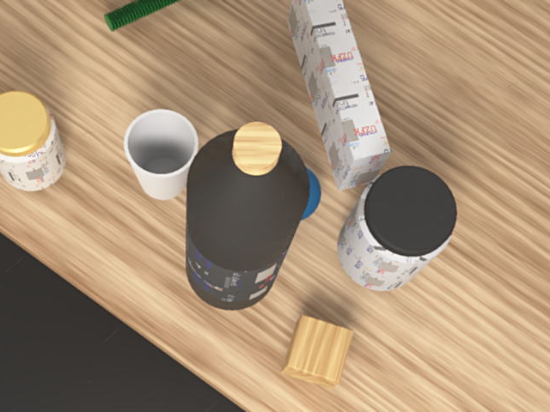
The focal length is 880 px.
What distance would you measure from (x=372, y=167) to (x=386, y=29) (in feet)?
0.62

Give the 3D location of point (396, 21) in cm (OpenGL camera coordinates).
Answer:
(13.2, 20.1, -94.5)

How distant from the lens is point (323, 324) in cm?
78.3

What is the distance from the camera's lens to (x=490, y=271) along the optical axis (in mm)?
867

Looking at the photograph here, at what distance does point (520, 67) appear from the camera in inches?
37.13

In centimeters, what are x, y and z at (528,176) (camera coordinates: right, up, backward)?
(26.4, 3.1, -90.4)

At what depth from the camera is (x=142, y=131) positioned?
31.61 inches

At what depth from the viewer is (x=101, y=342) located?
1463 mm

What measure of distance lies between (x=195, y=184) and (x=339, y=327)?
0.24 m

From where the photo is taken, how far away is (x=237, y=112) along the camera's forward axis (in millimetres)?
893

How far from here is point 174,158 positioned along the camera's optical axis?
861 millimetres

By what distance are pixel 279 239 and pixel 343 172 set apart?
23.6 centimetres

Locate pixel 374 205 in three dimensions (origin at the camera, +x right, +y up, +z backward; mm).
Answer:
(83, 0, -732)

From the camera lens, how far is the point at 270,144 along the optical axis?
1.802 ft

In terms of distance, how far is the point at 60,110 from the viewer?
875mm

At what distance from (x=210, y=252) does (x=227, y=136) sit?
0.10m

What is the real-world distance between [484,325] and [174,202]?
12.79 inches

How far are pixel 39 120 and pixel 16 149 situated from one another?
3.2 cm
